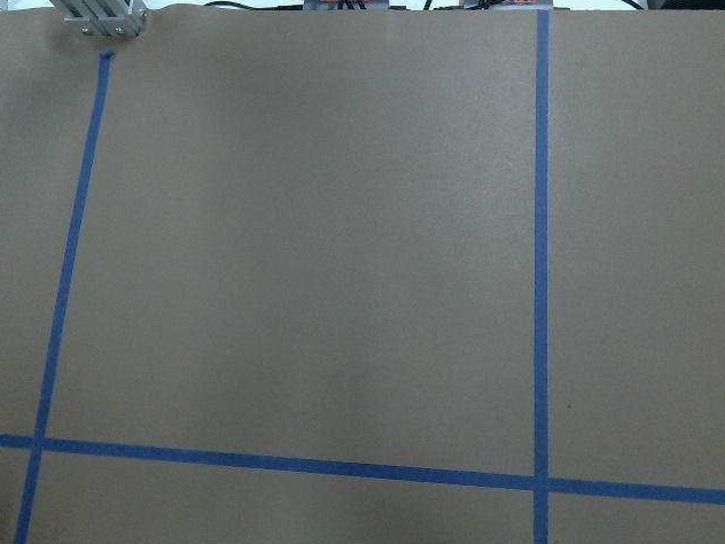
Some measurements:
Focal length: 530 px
(1) Could you estimate how far point (x=686, y=49) is from the camera?
Solution: 45.3 cm
(2) please estimate depth for point (x=551, y=496)
Solution: 38.6 cm
(3) Find the distance between point (x=274, y=382) and point (x=333, y=40).
Solution: 31.0 cm
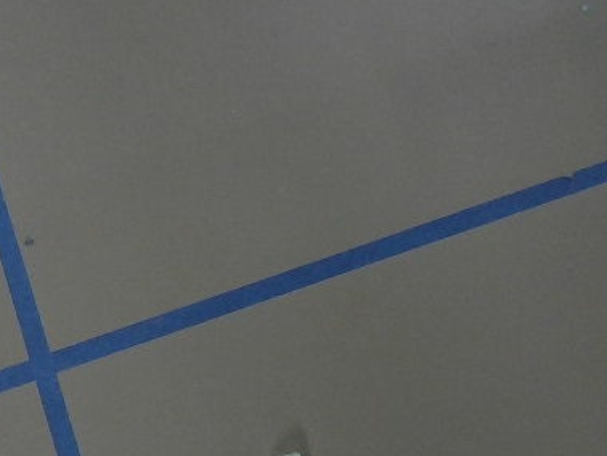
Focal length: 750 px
(4) Could you estimate how far point (x=386, y=31) is from the camera?
Solution: 38.3 cm
(5) please estimate depth for point (x=596, y=172)
Solution: 37.6 cm
(6) Find the distance between point (x=188, y=172) and point (x=530, y=154).
Solution: 17.0 cm
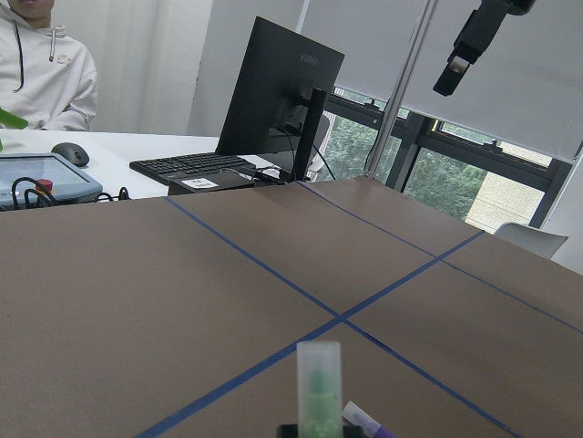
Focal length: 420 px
(7) Could you estimate how far point (x=45, y=127) is from the camera?
Solution: 147.3 cm
(8) please estimate depth for point (x=50, y=34)
Solution: 164.6 cm
(9) Find the distance between point (x=141, y=106) and point (x=50, y=34).
Solution: 86.8 cm
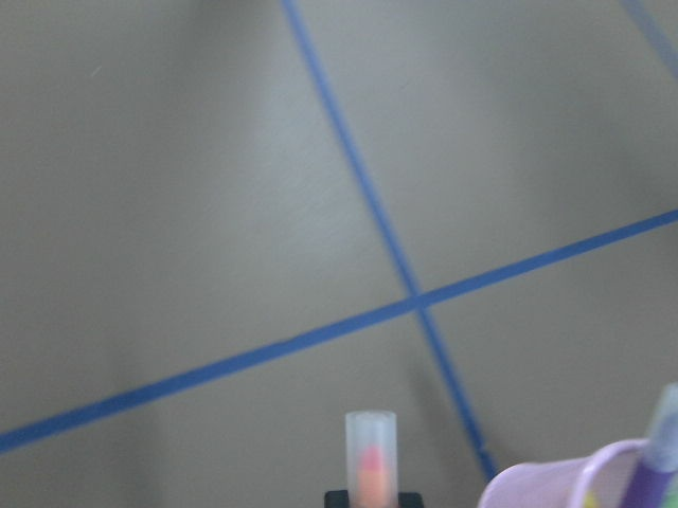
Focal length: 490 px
(10) Could you estimate how far point (x=378, y=171) is from the camera?
Solution: 40.0 cm
(11) please estimate depth for point (x=57, y=155)
Solution: 34.7 cm
(12) Find the distance between point (x=91, y=165) and point (x=644, y=213).
Solution: 46.2 cm
